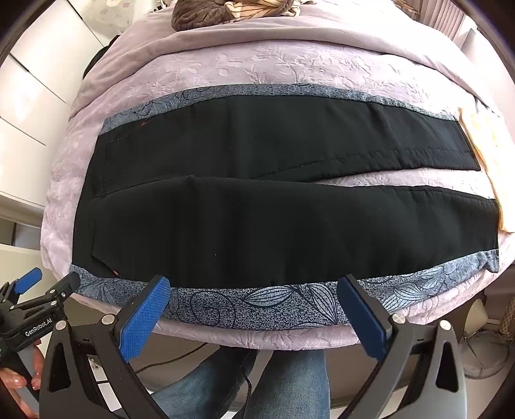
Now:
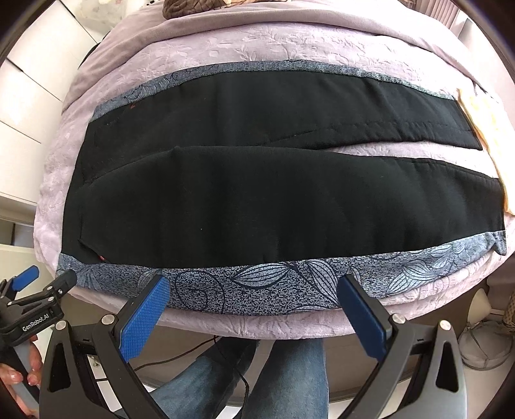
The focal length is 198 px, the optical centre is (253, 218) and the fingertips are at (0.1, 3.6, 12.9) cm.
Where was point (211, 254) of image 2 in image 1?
[225, 277]
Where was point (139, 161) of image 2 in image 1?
[154, 184]
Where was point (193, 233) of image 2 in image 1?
[208, 257]
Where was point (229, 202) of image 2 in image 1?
[242, 232]
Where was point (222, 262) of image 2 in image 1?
[234, 284]
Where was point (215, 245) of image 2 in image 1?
[228, 269]
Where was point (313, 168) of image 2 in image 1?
[320, 203]
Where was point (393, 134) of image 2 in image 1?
[394, 163]
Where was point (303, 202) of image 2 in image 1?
[309, 234]
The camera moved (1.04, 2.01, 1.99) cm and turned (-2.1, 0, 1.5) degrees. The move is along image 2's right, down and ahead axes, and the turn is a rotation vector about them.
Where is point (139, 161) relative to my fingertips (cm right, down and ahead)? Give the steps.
Match in image 1: (154, 184)
Lens distortion: too large to triangulate
Estimated depth ≈ 20.0 cm
Right of the camera ≈ -13.5 cm
Down from the camera ≈ -6.7 cm
Offset = (right, down, depth) − fingertips = (-13.5, -6.7, 20.0) − (0.1, 3.6, 12.9) = (-13.6, -10.3, 7.1) cm
Between the fingers? no
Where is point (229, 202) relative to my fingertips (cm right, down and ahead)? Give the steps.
Match in image 1: (242, 232)
Lens distortion: small
Without the rotation = (242, 232) rotated by (2.1, 0, -1.5) degrees = (242, 225)
Disparity in y = 225 − 202 = 23 px
Pixels from centre = 225 − 218 = 7 px
Depth = (focal length × move down − pixels from centre × move ahead) / disparity = (198 × 2.01 − 7 × 1.99) / 23 = (397.98 − 13.93) / 23 = 384.05 / 23 = 16.7 cm
Right of the camera = (x − centre x) × depth / focal length = (229 − 253) × 16.7 / 198 = -2.0 cm
Down from the camera = (y − centre y) × depth / focal length = (202 − 218) × 16.7 / 198 = -1.3 cm
Offset = (right, down, depth) − fingertips = (-2.0, -1.3, 16.7) − (0.1, 3.6, 12.9) = (-2.1, -4.9, 3.8) cm
Between the fingers? no
